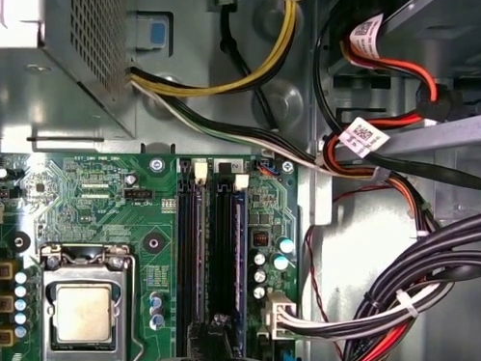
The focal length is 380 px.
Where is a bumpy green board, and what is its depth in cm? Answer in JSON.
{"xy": [72, 202], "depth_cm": 21.3}
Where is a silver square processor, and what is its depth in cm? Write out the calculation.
Position in the image: (83, 306)
Endpoints: (82, 284), (82, 343)
Span in pixels = 343 - 284 = 59 px
True span ≈ 3.3 cm
Distance from the camera = focal length * true span / span in pixels = 380 * 3.3 / 59 = 21.3 cm
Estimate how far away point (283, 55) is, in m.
0.162
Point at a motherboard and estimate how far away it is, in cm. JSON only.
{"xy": [38, 270], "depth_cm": 21.2}
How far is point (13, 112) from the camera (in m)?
0.140
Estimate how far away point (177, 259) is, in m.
0.211
